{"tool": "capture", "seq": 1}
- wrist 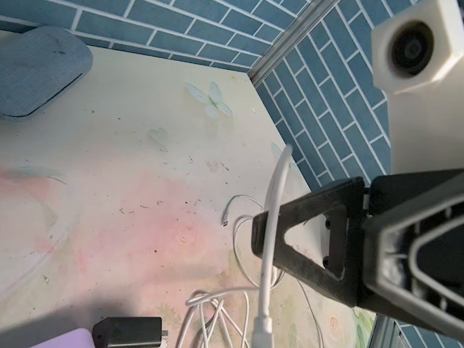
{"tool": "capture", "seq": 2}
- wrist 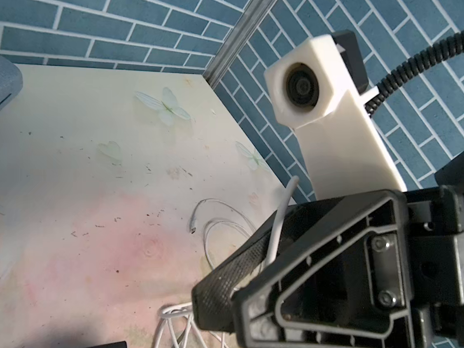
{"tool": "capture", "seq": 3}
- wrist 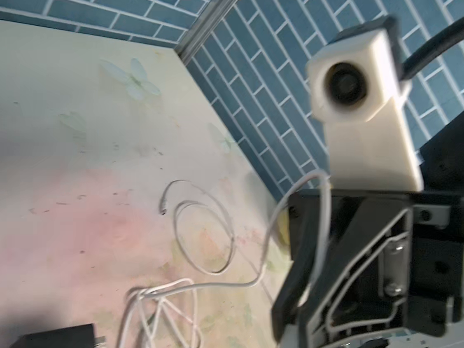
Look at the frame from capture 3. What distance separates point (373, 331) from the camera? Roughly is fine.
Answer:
12 centimetres
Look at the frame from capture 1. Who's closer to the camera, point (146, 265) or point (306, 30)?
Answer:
point (146, 265)
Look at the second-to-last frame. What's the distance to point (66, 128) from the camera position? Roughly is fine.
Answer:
41 centimetres
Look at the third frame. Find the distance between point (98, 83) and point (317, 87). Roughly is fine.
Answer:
46 centimetres
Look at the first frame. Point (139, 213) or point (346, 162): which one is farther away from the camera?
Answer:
point (346, 162)
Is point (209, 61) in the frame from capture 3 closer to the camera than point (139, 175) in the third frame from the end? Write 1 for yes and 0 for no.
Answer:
0
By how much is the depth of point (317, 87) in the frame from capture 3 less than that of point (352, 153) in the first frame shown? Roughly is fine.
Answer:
57 centimetres
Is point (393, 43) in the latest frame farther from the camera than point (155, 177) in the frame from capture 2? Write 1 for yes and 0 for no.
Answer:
0
